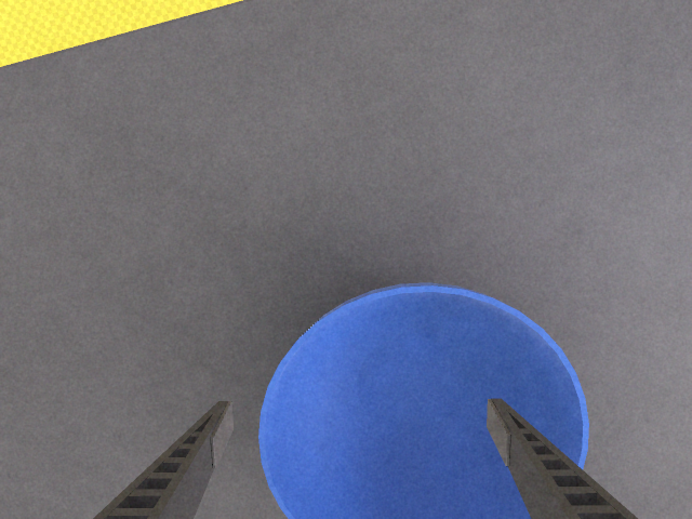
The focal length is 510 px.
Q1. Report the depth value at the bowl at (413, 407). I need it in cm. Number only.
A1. 32.5

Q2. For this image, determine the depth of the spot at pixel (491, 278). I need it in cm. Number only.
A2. 30.9

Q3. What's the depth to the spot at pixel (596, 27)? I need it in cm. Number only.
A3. 27.6

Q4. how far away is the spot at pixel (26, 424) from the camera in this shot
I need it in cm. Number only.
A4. 34.0

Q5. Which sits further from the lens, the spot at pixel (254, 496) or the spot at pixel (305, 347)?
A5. spot at pixel (254, 496)

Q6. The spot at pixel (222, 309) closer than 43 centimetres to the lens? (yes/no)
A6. Yes

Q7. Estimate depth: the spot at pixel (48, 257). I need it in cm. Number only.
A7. 31.3

